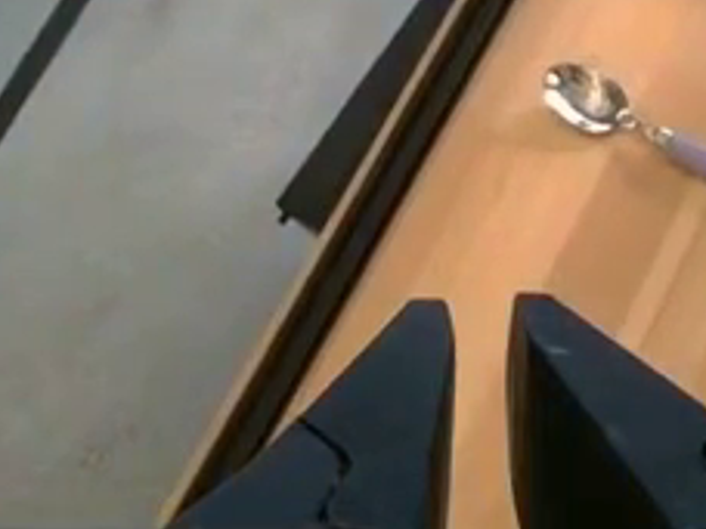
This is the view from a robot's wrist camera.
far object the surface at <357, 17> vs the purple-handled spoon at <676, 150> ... The surface at <357, 17>.
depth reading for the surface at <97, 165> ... 1.7 meters.
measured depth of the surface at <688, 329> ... 0.5 meters.
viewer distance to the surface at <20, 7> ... 1.9 meters.
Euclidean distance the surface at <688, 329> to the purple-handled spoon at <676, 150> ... 0.1 meters.
